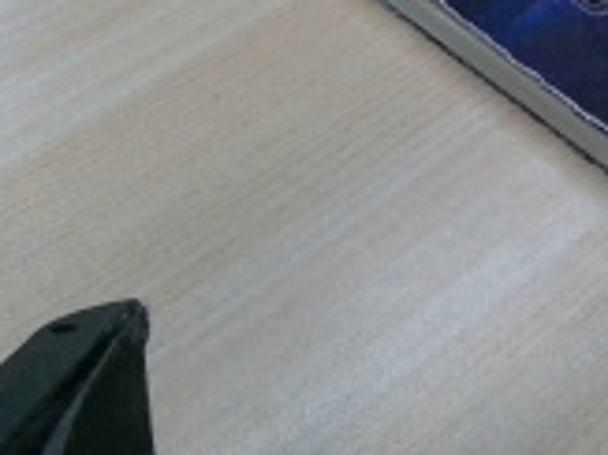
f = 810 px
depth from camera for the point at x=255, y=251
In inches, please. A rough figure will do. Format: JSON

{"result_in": 6}

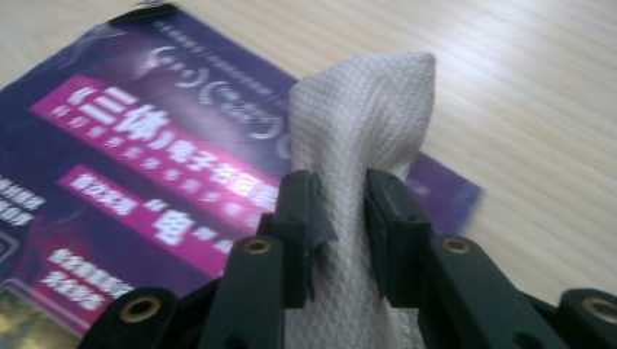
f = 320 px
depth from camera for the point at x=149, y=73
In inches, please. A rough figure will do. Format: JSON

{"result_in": 6}

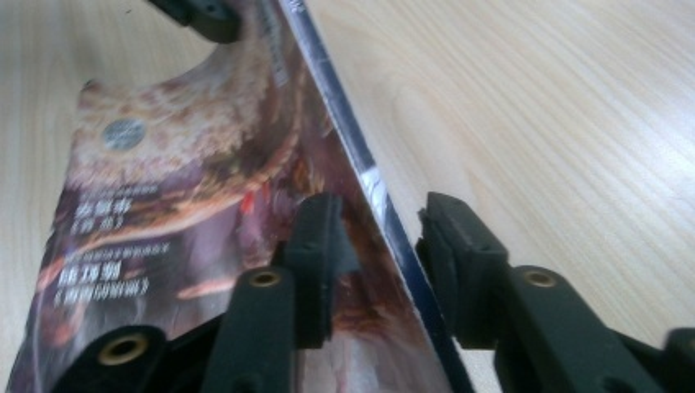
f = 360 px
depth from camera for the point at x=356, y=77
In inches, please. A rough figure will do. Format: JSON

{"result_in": 9}

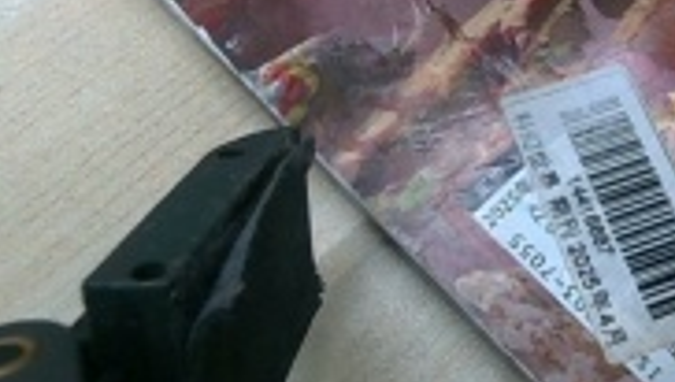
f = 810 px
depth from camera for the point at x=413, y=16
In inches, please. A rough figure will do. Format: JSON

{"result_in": 5}

